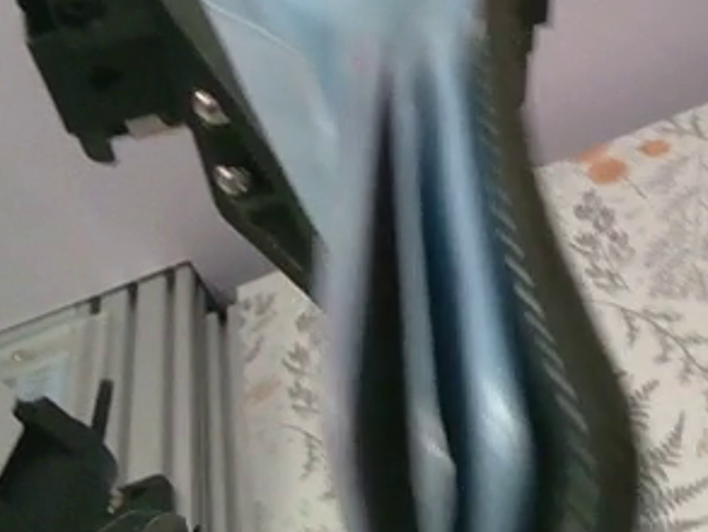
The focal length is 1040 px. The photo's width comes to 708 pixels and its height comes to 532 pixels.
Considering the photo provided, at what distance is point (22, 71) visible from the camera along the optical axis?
71.7 centimetres

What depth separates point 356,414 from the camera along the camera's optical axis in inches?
3.55

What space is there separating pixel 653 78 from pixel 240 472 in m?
0.41

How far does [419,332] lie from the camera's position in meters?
0.09

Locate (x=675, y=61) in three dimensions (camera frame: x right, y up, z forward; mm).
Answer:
(247, 156, 760)

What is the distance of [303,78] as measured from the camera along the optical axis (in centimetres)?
11.9

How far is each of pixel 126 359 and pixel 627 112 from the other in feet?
1.34

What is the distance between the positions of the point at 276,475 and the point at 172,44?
1.545 feet

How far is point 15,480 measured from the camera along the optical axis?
48.0cm

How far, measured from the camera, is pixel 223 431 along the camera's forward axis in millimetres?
680

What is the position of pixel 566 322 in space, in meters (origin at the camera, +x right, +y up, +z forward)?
(0.017, -0.004, 0.080)

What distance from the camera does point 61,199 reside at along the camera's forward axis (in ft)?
2.56

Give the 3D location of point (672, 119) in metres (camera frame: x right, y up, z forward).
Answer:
(0.238, 0.109, 0.742)

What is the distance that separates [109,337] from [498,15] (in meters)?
0.72

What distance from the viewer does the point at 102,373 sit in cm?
76.0

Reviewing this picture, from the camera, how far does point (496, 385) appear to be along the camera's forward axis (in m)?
0.08
